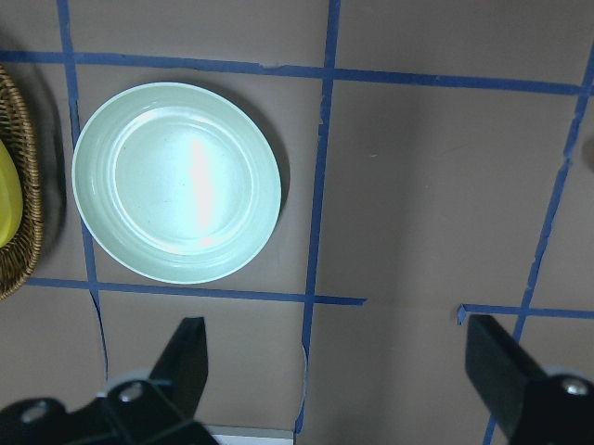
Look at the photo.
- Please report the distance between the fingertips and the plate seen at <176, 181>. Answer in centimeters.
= 30.7
